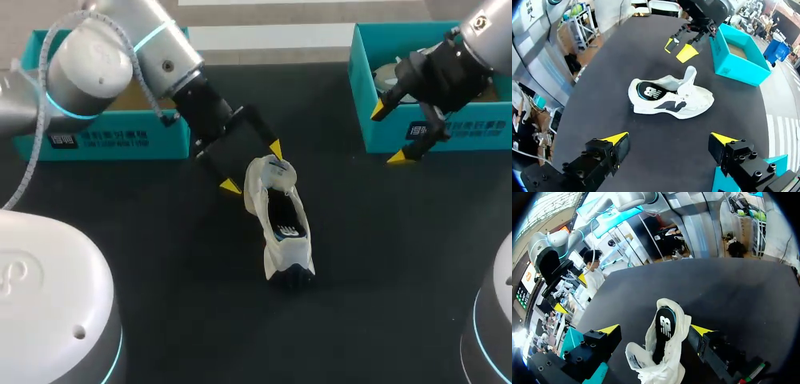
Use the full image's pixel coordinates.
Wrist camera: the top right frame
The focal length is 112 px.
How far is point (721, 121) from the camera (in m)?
0.39
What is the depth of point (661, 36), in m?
0.61
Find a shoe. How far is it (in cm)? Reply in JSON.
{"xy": [673, 96], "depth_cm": 30.3}
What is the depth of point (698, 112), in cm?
36.3
